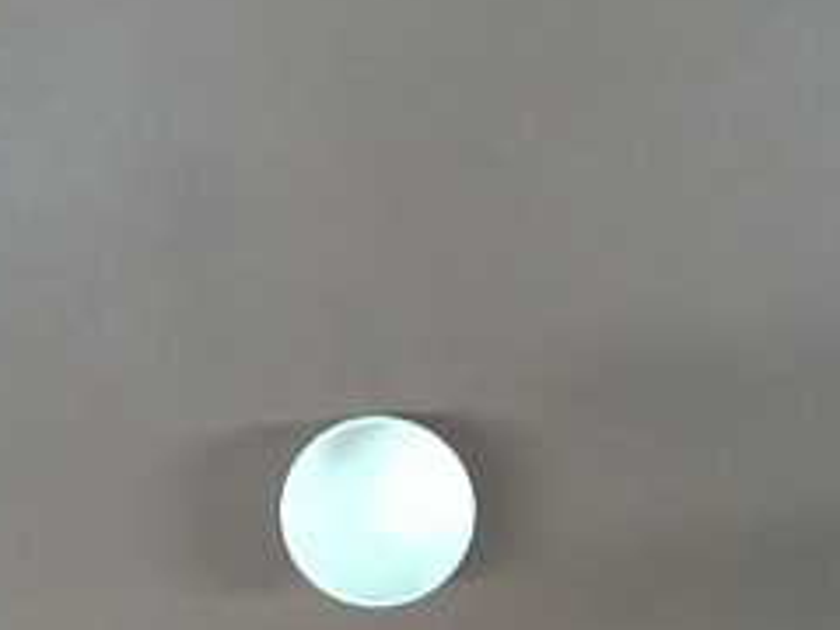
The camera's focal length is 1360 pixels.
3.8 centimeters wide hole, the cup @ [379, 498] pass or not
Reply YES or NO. NO
